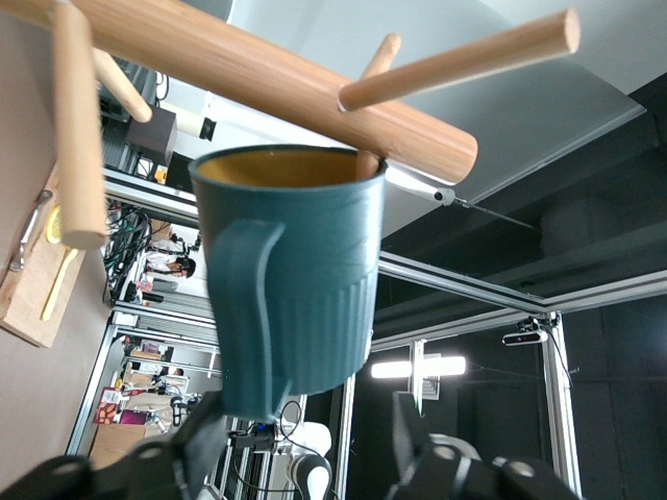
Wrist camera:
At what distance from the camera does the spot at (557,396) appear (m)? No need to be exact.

1.10m.

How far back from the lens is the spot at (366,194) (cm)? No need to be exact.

15cm.

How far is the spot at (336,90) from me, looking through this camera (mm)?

148mm.

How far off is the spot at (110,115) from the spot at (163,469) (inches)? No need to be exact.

29in.

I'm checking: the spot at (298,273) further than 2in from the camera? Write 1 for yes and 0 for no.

1

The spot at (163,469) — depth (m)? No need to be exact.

0.10m.

